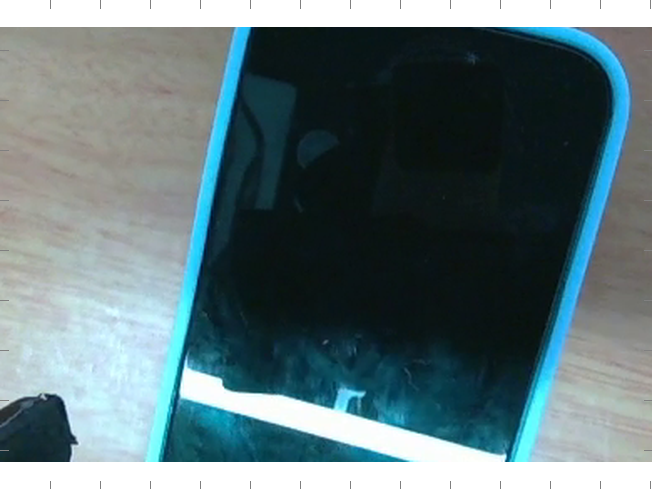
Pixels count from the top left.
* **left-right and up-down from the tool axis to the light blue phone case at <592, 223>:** Right: 4.2cm, up: 1.4cm
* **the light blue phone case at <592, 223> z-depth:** 12.4cm
